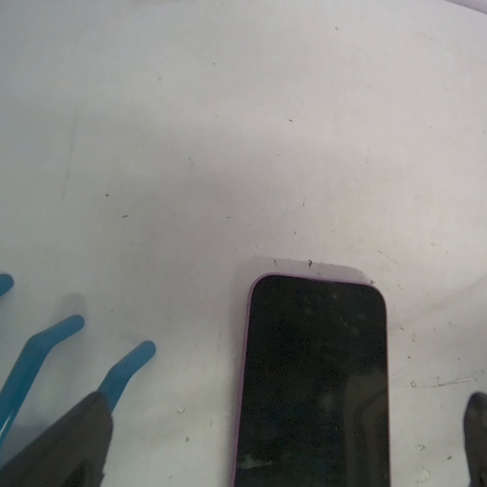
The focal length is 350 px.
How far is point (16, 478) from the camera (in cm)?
6.6
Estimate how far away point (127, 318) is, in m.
0.16
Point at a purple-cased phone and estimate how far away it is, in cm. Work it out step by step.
Location: (314, 392)
Endpoints: (240, 402), (388, 402)
Size in the image = 388 - 240 = 148 px
True size ≈ 7.0 cm
Depth = focal length * true size / size in the image = 350 * 7.0 / 148 = 16.6 cm
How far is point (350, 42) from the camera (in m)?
0.25
